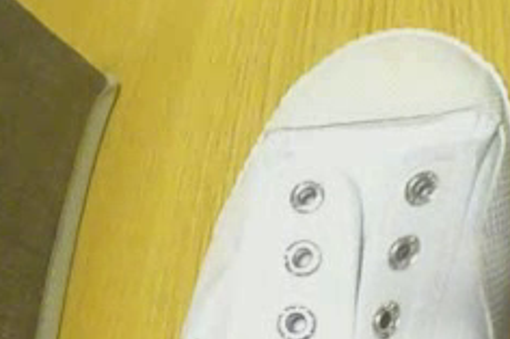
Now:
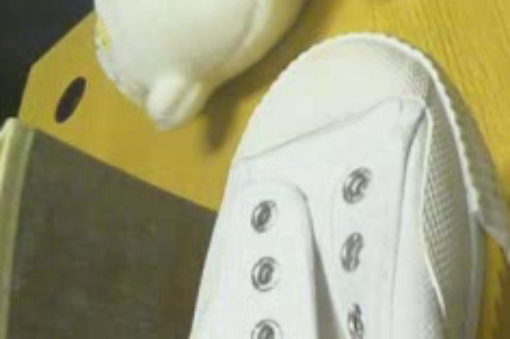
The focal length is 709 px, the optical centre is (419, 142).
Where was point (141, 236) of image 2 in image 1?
out of view
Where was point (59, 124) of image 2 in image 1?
out of view
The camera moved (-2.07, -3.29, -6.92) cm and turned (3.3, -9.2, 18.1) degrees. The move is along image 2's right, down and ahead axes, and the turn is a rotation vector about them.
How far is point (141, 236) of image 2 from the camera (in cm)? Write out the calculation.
Match in image 1: out of view, so can't triangulate
Depth ≈ 27.7 cm
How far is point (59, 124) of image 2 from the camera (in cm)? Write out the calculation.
Match in image 1: out of view, so can't triangulate
Depth ≈ 68.0 cm
